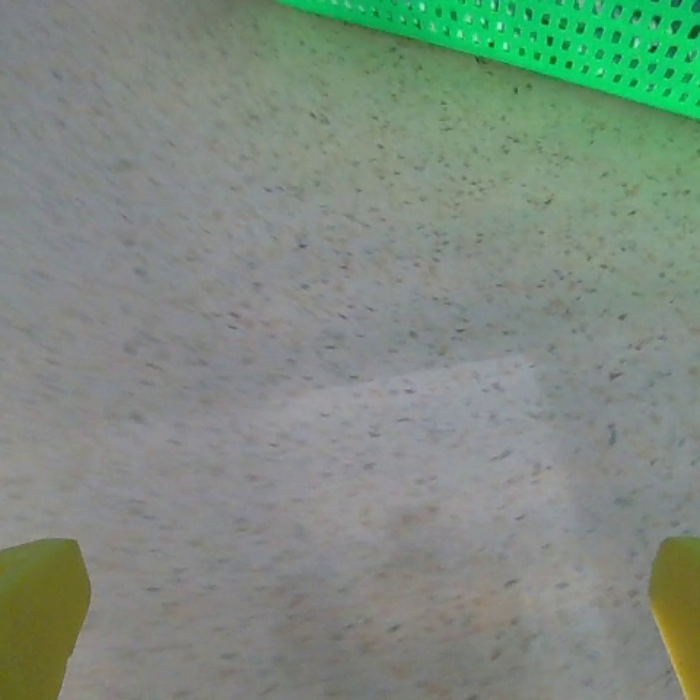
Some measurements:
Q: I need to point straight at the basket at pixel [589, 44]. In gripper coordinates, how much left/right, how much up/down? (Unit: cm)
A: The gripper should go 9.4 cm right and 8.4 cm up.
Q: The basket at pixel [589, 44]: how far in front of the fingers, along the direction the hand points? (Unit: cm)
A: Approx. 20.0 cm.
